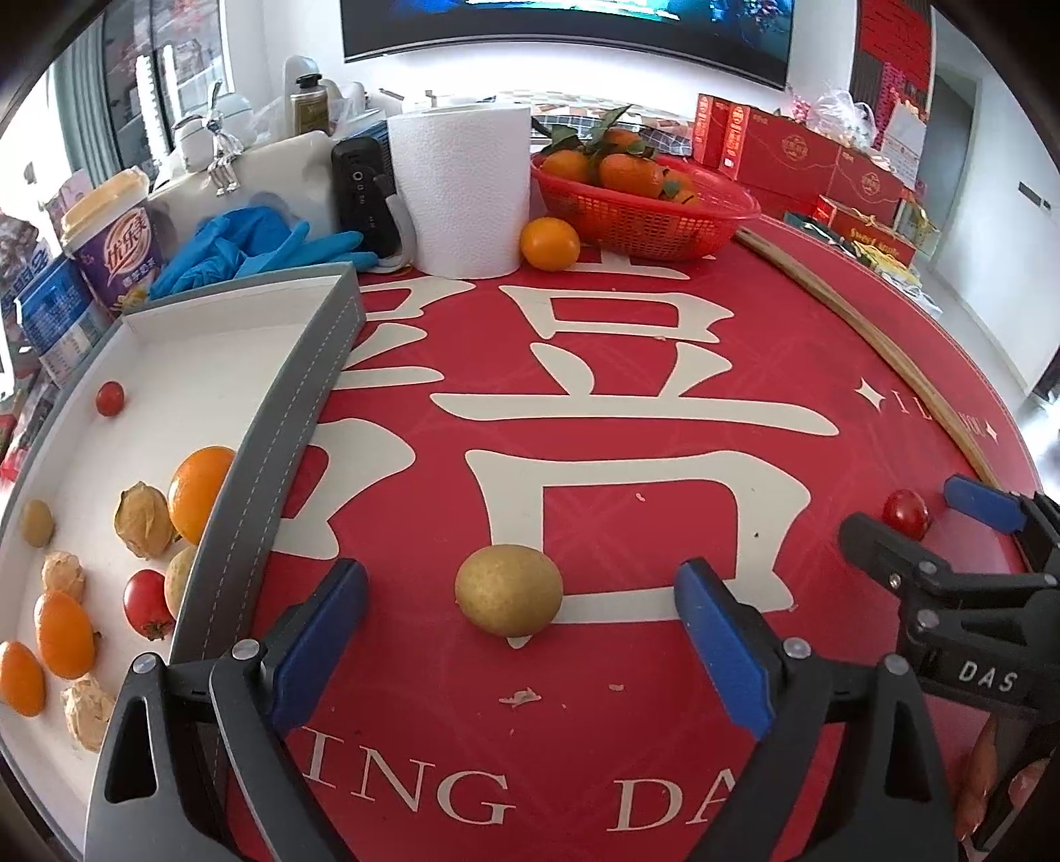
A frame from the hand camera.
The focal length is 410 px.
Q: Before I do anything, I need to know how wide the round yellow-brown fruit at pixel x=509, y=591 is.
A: 2.7 cm
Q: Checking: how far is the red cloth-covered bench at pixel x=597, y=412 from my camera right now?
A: About 15.6 cm.
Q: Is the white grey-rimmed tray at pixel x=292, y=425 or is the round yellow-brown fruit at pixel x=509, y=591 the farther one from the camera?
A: The white grey-rimmed tray is the more distant one.
